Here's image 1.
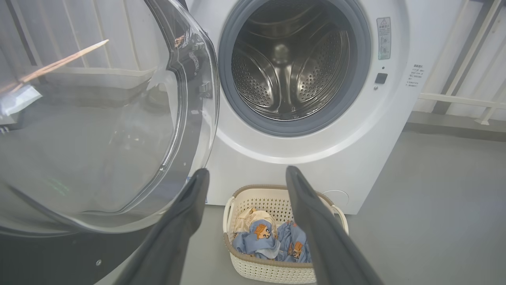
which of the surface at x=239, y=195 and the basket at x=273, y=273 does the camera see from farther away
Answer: the surface at x=239, y=195
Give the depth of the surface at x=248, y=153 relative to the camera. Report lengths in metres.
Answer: approx. 0.533 metres
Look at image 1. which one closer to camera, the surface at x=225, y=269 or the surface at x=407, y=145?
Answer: the surface at x=225, y=269
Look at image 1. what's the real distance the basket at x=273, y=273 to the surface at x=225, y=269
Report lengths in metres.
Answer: approx. 0.142 metres
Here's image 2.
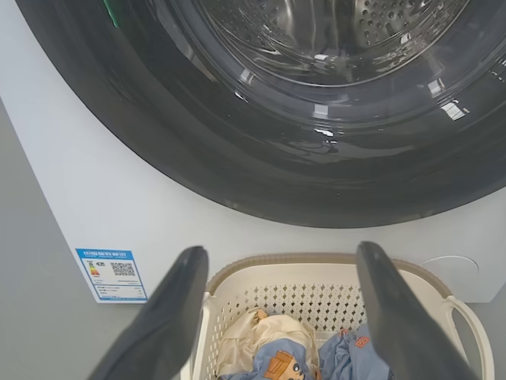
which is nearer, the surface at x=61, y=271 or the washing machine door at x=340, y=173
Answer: the washing machine door at x=340, y=173
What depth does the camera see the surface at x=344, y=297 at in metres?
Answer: approx. 0.482 metres
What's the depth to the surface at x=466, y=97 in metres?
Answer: approx. 0.310 metres
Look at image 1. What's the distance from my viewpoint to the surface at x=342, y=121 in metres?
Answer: approx. 0.484 metres
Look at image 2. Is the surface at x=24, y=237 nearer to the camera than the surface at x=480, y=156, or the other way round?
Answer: the surface at x=480, y=156
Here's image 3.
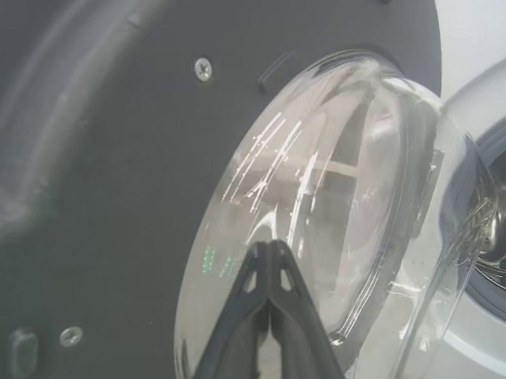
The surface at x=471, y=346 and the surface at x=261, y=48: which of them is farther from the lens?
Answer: the surface at x=471, y=346
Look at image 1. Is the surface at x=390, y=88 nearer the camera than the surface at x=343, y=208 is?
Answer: yes
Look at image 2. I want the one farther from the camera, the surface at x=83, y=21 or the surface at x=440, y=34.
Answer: the surface at x=440, y=34
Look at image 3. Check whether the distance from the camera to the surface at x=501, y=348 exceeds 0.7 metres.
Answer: no
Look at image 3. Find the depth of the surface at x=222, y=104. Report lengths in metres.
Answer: approx. 0.105 metres
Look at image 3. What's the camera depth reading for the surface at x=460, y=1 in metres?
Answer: approx. 0.343 metres
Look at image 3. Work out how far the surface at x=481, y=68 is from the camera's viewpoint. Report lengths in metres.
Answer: approx. 0.348 metres
